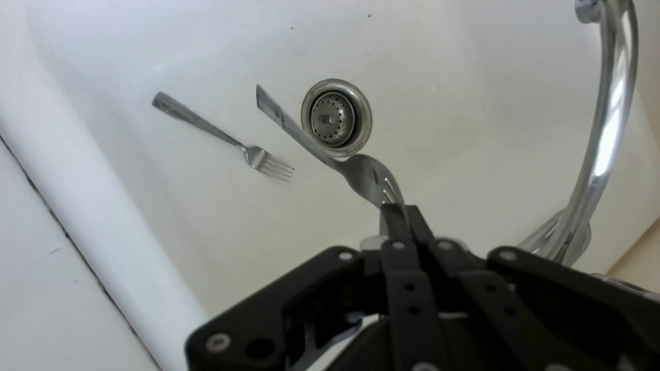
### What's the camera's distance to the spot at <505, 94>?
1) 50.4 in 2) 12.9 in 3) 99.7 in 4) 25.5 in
4) 25.5 in

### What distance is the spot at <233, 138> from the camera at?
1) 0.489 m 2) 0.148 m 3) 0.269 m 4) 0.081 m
1) 0.489 m

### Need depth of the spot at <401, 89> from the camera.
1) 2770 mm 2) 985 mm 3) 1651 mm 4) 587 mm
4) 587 mm

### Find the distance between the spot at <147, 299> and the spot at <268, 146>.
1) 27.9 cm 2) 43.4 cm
1) 27.9 cm

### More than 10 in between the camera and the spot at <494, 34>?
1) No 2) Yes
2) Yes

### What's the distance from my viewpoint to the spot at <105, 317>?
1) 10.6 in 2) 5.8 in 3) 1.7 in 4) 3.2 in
1) 10.6 in

